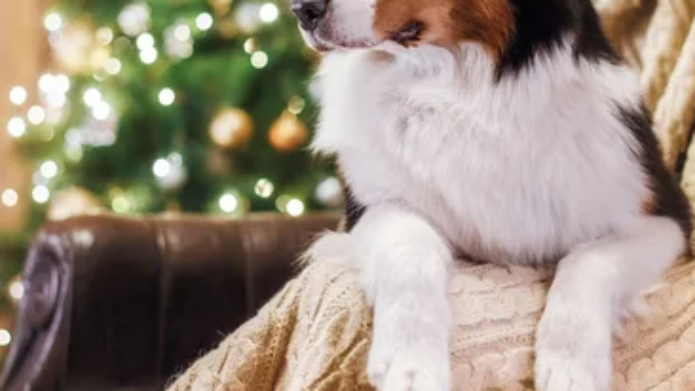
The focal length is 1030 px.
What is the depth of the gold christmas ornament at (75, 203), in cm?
313.5
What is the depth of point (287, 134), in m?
3.045
